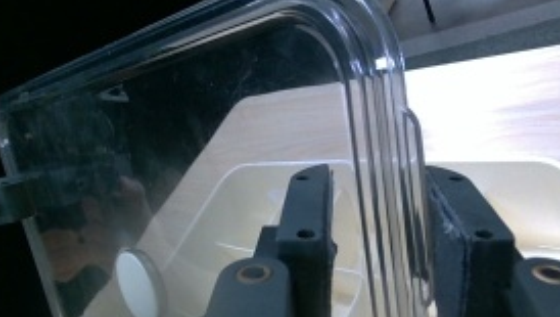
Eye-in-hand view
Tell me how far into the scene the surface at (526, 219) sits, measured from the camera.
A. 11.7 cm B. 23.6 cm
Answer:
B
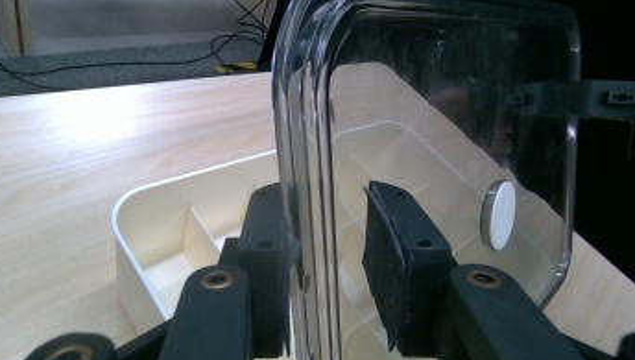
Tell me how far into the scene the surface at (71, 23) sits, measured from the camera.
A. 68.9 cm B. 32.5 cm C. 145.9 cm D. 15.3 cm
Answer:
C
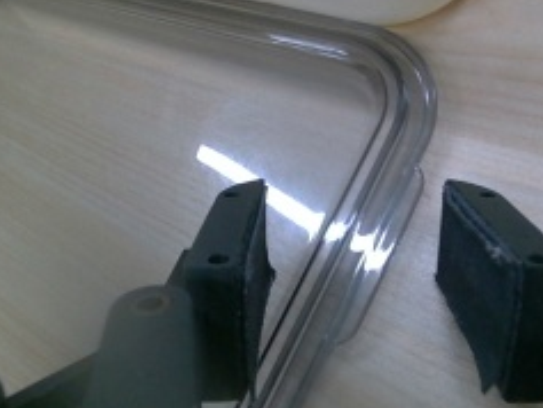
Tell me how far into the scene the surface at (170, 237) sits, measured from the camera.
A. 13.8 cm B. 20.2 cm
Answer:
A
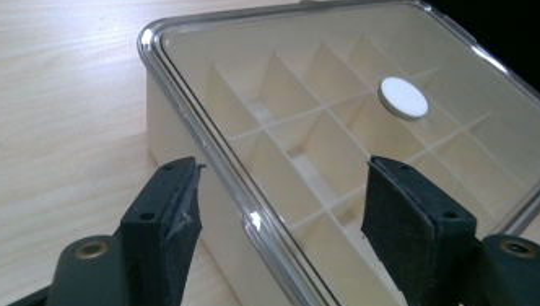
Tell me how far into the scene the surface at (39, 70) sits, measured from the camera.
A. 16.1 cm B. 25.3 cm C. 10.2 cm
Answer:
B
